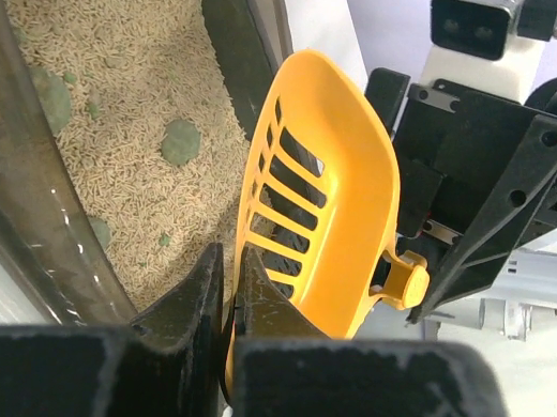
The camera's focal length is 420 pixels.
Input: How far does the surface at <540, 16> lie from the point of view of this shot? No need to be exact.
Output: The scene depth at the surface at <540, 16> is 22 cm.
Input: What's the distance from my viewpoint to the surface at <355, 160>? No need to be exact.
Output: The scene depth at the surface at <355, 160> is 19 cm.
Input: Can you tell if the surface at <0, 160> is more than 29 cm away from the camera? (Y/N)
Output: N.
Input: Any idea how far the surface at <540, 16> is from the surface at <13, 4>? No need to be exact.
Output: The distance from the surface at <540, 16> to the surface at <13, 4> is 28 cm.
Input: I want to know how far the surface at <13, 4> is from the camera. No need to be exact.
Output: The surface at <13, 4> sits 22 cm from the camera.
